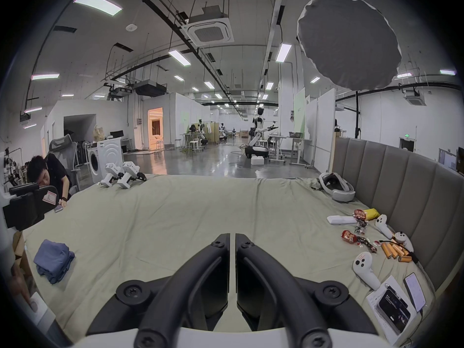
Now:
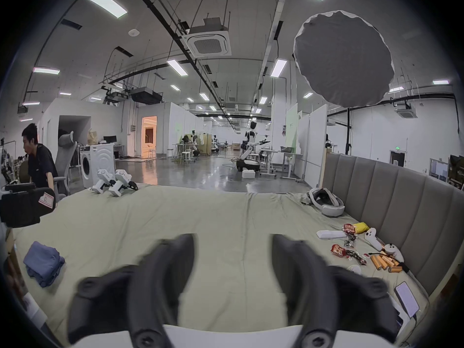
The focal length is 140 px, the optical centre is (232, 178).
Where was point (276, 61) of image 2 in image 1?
[280, 46]
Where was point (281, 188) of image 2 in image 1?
[290, 174]
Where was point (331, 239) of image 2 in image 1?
[342, 225]
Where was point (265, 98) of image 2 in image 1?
[271, 84]
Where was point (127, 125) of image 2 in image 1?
[133, 119]
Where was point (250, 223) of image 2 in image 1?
[259, 208]
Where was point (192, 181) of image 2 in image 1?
[201, 169]
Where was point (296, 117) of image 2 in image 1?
[304, 102]
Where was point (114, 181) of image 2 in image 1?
[122, 173]
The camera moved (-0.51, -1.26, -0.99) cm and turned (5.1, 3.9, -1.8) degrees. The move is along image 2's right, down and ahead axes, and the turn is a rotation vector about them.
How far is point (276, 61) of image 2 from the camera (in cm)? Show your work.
Match in image 1: (280, 46)
Lens distortion: too large to triangulate
Depth by eye ≈ 300.2 cm
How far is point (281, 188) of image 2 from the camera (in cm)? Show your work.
Match in image 1: (290, 174)
Lens distortion: small
Without the rotation = (290, 174) rotated by (-5.1, -3.9, 1.8) degrees = (279, 188)
Disparity in x = 279 - 281 = -2 px, too small to triangulate
Depth by eye ≈ 285.3 cm
